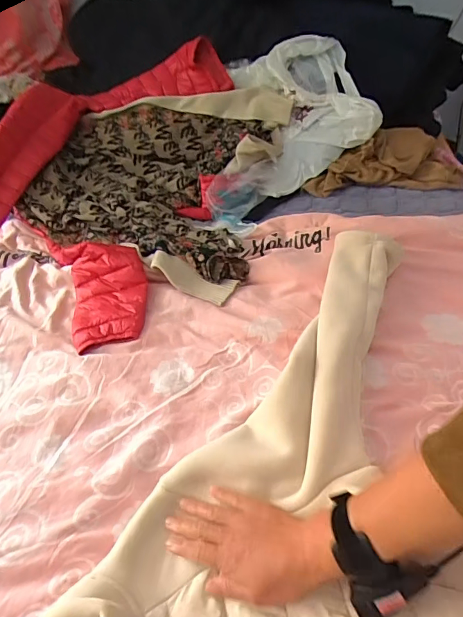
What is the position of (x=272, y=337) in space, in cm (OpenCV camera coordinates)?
(6.3, 4.4, 67.2)

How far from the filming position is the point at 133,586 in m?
0.455

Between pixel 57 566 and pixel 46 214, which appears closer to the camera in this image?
pixel 57 566

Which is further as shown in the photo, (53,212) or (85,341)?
(53,212)

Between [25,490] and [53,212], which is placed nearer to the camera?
[25,490]

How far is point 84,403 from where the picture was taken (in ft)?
2.067

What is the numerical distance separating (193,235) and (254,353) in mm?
298

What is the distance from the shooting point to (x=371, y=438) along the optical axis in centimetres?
55.9

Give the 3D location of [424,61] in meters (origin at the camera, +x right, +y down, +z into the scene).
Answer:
(0.509, -0.651, 1.147)

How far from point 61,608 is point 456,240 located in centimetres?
78.6

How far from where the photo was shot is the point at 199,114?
3.183ft

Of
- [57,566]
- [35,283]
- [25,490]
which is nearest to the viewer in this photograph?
[57,566]

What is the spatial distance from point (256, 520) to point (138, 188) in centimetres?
70.9

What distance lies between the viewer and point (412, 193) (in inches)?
38.47

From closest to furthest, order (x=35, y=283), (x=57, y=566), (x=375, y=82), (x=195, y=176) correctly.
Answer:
(x=57, y=566) < (x=35, y=283) < (x=195, y=176) < (x=375, y=82)

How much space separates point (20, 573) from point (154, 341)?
1.140 feet

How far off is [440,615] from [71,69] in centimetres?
141.0

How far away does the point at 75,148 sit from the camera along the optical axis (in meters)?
1.006

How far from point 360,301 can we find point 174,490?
0.387 m

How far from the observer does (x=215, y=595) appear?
44.4 centimetres

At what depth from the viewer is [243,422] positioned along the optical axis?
0.578 m

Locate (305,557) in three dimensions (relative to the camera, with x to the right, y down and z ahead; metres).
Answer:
(0.068, 0.229, 0.400)

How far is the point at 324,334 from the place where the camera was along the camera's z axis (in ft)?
2.029
